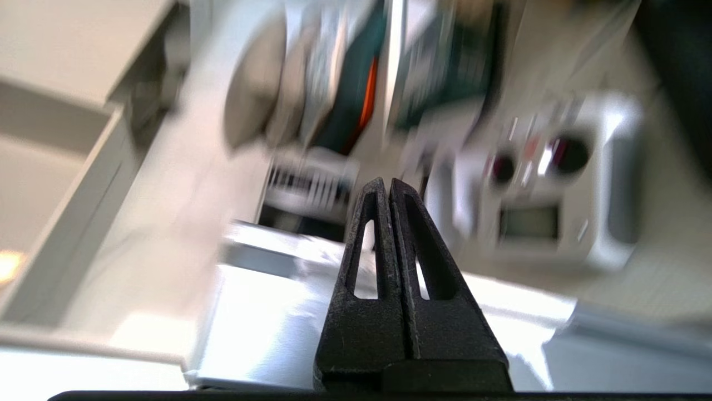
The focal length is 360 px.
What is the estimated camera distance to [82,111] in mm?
1175

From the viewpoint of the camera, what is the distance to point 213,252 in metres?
1.531

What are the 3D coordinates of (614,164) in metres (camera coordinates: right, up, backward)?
(0.242, 0.034, -0.333)

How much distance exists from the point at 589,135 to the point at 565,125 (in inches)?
1.24

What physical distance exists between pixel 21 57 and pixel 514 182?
58.30 inches

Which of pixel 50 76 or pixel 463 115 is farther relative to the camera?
pixel 50 76

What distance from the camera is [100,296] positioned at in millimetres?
1307

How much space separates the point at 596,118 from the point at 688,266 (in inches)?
5.80

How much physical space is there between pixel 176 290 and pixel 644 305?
58.46 inches

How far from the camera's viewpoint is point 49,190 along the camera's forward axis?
1.347 m

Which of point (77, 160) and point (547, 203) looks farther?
point (77, 160)

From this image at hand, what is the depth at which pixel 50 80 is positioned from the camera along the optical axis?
1.141 m

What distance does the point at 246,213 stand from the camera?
165.7 centimetres

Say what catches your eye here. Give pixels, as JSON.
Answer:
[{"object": "blurred white appliance", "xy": [548, 184]}]

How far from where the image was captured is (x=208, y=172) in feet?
5.482

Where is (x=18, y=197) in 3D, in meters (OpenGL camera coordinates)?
(-1.207, 0.010, -1.300)

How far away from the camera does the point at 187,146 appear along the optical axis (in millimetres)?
1681

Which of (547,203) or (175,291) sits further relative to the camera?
(175,291)
